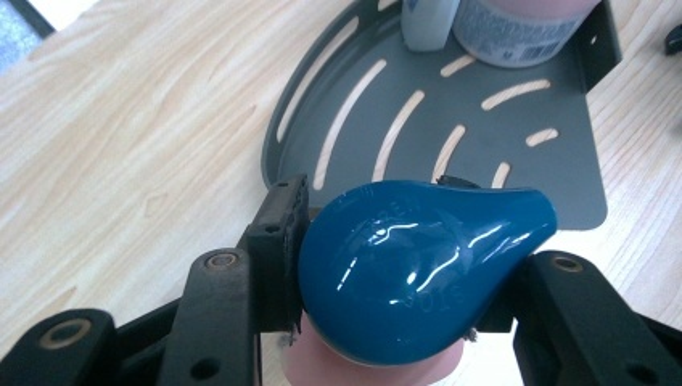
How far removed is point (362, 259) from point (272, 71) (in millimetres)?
238

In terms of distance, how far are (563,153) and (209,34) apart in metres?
0.290

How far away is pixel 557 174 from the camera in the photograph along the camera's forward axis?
0.237 m

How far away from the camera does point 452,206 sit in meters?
0.080

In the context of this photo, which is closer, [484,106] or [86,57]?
[484,106]

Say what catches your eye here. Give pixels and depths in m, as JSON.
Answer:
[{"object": "glossy teal cap", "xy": [410, 266], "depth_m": 0.073}]

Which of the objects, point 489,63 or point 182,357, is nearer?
point 182,357

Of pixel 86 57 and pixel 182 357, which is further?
pixel 86 57

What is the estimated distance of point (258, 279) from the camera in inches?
3.09

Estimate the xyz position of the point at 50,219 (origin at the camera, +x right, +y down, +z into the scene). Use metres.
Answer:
(-0.209, 0.019, 0.248)

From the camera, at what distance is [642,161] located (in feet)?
0.783

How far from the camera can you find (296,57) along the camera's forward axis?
0.280m

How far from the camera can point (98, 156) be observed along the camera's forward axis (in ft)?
0.860

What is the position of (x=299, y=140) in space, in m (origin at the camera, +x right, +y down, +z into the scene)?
(-0.030, -0.038, 0.252)

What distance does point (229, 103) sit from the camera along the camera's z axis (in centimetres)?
27.0

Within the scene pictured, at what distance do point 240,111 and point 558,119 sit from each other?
234mm

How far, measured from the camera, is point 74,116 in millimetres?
274

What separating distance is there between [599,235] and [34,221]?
388 mm
